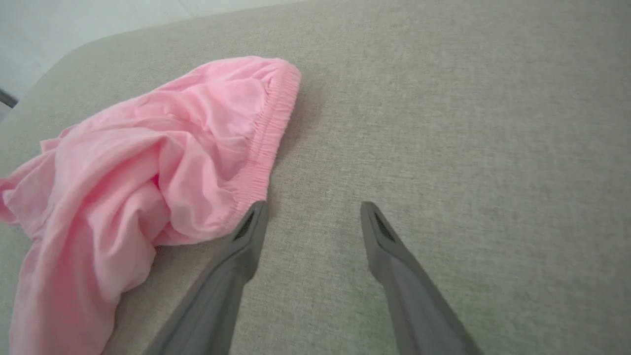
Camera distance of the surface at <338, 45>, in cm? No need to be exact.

23 centimeters

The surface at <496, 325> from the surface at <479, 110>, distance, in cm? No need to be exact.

13 centimeters

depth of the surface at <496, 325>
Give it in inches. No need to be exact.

4 inches

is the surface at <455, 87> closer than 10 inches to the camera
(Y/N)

Y

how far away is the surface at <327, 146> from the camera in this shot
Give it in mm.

169 millimeters

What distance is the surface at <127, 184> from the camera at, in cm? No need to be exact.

12 centimeters

